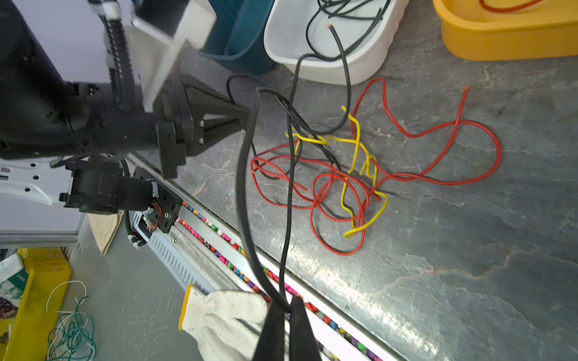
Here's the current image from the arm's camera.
Between the spot at (64, 314) and the spot at (507, 226), the one more in the foreground is the spot at (507, 226).
The real-world distance between the spot at (477, 176) and the spot at (64, 314) is approximately 93 centimetres.
The segment joining the spot at (520, 247) and the spot at (367, 125) has a length of 18 centimetres.
The distance of the spot at (507, 226) from the spot at (436, 82) is about 15 centimetres.
